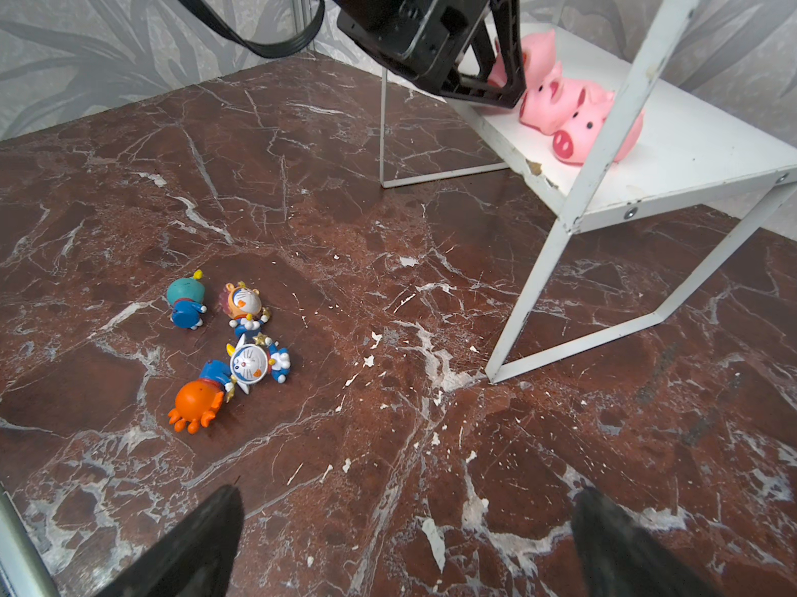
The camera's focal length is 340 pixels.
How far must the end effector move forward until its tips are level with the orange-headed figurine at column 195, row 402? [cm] 12.6 centimeters.
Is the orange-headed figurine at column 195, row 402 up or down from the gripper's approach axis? Down.
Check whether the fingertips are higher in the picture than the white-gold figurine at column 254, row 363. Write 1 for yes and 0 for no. 0.
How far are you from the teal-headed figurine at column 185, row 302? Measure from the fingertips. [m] 0.277 meters.
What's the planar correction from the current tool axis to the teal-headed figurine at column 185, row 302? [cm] Left: 18.3 centimeters, down: 4.2 centimeters.
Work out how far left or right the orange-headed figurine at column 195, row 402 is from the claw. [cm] Left: 14.3 centimeters.
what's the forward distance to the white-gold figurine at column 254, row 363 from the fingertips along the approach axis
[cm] 15.5 centimeters.
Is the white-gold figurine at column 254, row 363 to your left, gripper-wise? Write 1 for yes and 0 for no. 1
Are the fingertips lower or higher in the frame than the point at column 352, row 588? Higher.
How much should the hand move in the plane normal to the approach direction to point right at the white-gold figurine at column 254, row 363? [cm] Left: 11.0 centimeters, down: 6.7 centimeters.
